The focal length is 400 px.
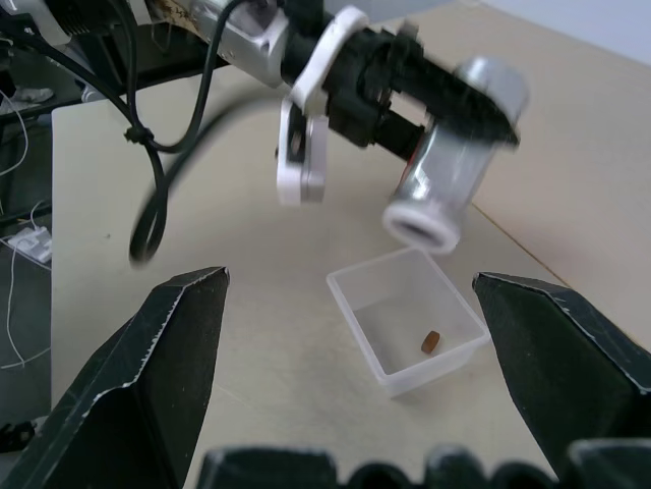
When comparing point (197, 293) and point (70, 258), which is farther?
point (70, 258)

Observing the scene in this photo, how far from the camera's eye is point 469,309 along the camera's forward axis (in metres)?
0.264

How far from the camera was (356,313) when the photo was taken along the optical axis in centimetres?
30.0

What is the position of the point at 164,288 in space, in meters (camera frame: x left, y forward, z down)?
(0.030, 0.076, 0.008)

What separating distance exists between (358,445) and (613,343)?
204mm

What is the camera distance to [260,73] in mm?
250

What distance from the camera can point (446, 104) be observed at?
210 mm

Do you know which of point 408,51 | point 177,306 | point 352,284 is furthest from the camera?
point 352,284

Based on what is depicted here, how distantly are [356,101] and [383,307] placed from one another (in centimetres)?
15.0

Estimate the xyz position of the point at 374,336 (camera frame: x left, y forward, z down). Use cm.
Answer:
(-3.9, 28.6, 6.5)

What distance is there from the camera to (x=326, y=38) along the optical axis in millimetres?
214

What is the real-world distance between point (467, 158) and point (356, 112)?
0.221ft

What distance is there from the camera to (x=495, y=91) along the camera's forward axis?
21.5 centimetres

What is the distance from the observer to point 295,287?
0.322 m

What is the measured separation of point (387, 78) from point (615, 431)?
0.196 meters

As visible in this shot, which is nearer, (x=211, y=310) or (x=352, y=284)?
(x=211, y=310)

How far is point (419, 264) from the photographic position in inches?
11.92

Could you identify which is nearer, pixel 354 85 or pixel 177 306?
pixel 177 306

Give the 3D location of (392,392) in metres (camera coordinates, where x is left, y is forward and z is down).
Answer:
(-0.046, 0.256, 0.095)

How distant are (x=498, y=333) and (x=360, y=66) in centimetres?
17.3

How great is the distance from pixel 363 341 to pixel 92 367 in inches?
8.43

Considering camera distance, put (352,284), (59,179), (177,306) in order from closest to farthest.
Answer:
(177,306)
(352,284)
(59,179)

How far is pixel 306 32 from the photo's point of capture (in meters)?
0.230
